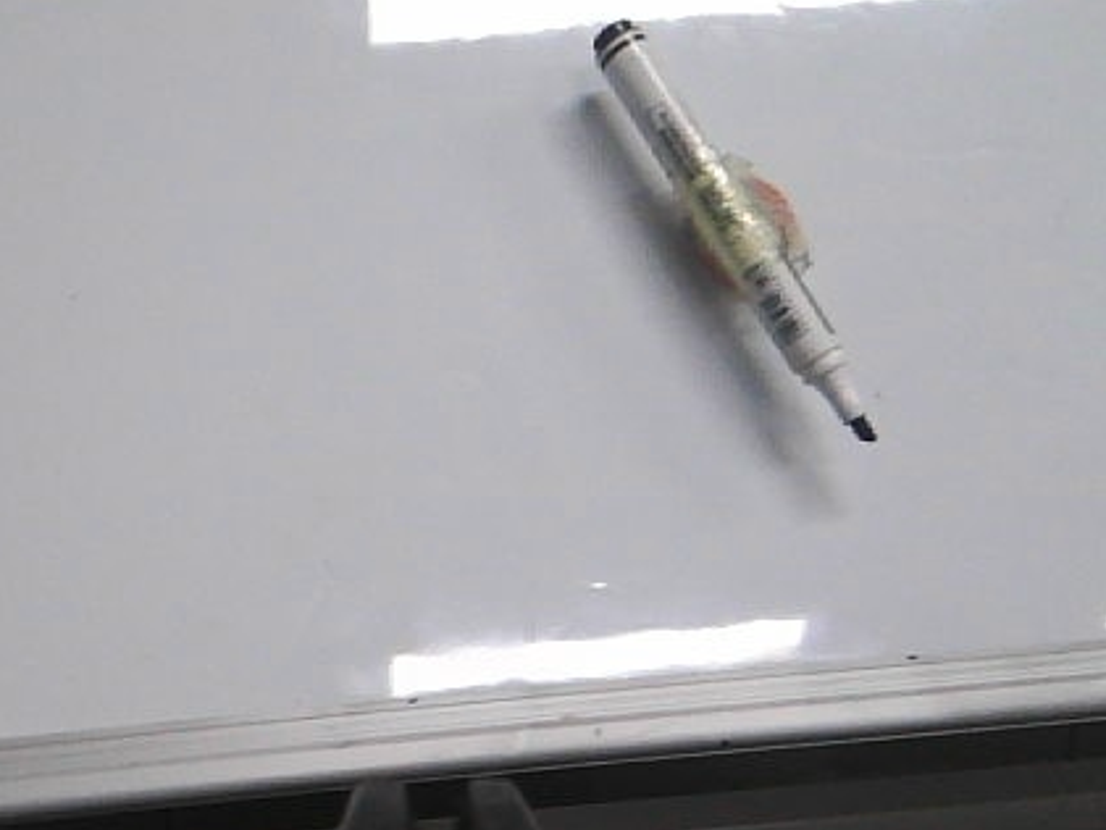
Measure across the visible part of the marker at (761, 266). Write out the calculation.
Real size ~ 13.6 cm
Opposite edges: (614, 25), (867, 440)
Size in pixels = sqrt((867 - 614)**2 + (440 - 25)**2) = 486 px
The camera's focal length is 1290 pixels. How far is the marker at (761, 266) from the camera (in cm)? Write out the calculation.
Distance from the camera = focal length * real size / size in pixels = 1290 * 13.6 / 486 = 36.1 cm
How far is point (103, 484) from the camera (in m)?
0.35
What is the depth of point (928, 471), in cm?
36.6
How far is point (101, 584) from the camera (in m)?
0.34
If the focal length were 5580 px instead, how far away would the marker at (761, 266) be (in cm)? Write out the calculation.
Distance from the camera = focal length * real size / size in pixels = 5580 * 13.6 / 486 = 156.1 cm
